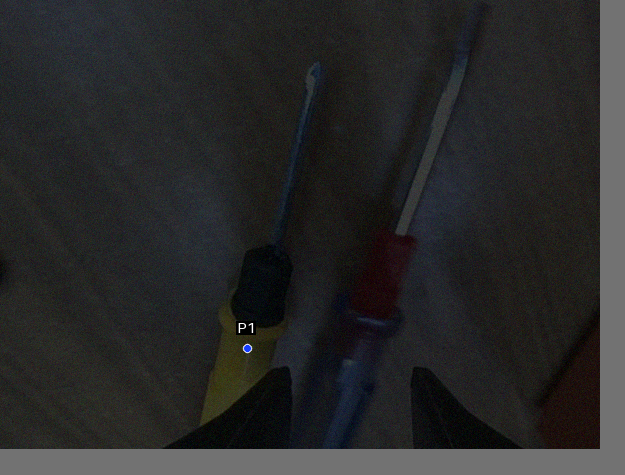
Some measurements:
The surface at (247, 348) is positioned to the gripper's left.
